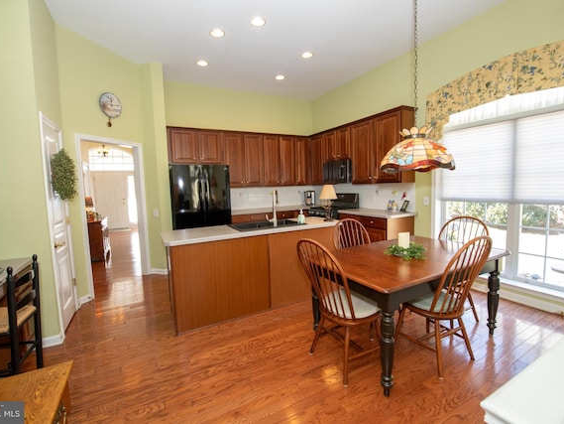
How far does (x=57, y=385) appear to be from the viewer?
4.13 ft

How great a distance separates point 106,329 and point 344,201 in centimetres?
408

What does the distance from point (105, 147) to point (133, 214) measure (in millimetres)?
2468

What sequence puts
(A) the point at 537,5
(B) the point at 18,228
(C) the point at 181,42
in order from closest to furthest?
1. (B) the point at 18,228
2. (A) the point at 537,5
3. (C) the point at 181,42

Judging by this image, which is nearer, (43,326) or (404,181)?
(43,326)

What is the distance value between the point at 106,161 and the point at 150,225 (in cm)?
657

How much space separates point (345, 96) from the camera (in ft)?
16.6

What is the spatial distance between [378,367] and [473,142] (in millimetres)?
2910

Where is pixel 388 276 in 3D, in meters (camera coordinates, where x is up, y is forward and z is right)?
(-0.43, 1.81, 0.70)

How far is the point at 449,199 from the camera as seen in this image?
3657 millimetres

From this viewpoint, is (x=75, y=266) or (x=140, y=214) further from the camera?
(x=140, y=214)

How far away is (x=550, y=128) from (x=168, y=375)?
13.6 feet

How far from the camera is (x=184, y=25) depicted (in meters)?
3.04

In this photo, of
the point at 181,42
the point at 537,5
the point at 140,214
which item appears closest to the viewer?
the point at 537,5

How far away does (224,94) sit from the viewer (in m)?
5.08

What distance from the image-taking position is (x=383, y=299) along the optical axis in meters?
1.69

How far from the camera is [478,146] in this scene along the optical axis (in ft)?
11.0

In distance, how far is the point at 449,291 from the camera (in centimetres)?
187

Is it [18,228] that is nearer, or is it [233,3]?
[18,228]

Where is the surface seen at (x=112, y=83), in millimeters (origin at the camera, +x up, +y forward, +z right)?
(1752, 3602, -2325)

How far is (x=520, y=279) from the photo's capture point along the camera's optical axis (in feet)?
10.5

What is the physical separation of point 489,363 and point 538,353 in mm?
446

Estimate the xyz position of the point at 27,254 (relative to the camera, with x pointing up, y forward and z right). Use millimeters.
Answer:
(-367, 2238, -2196)
